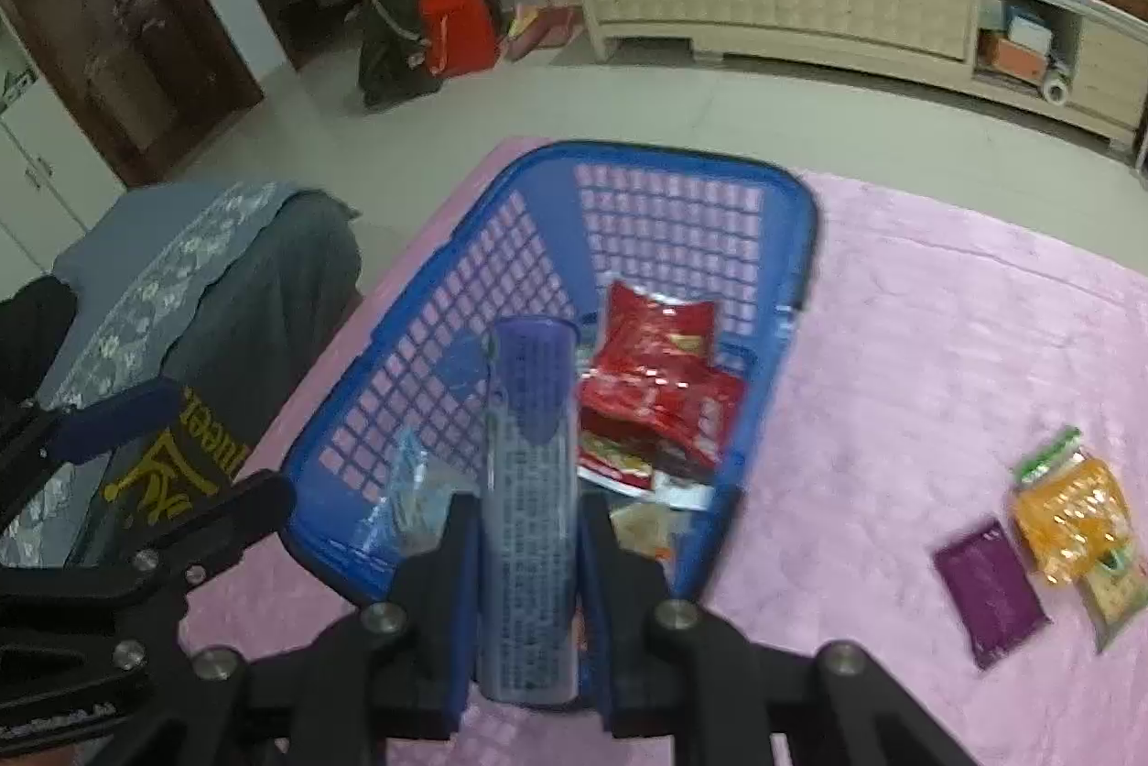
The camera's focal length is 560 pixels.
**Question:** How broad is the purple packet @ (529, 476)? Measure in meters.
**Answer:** 0.018 meters

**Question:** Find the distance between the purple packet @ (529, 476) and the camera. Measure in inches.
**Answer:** 4.1 inches

